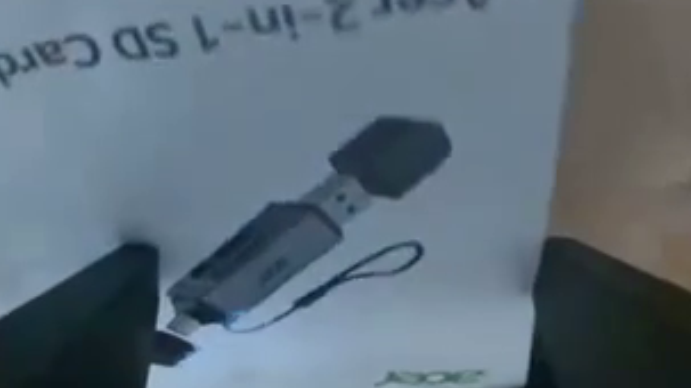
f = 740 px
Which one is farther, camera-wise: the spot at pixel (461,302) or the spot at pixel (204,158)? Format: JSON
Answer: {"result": "spot at pixel (461,302)"}
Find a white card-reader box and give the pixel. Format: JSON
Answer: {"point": [197, 69]}
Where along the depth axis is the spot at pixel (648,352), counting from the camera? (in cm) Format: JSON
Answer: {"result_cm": 8.1}
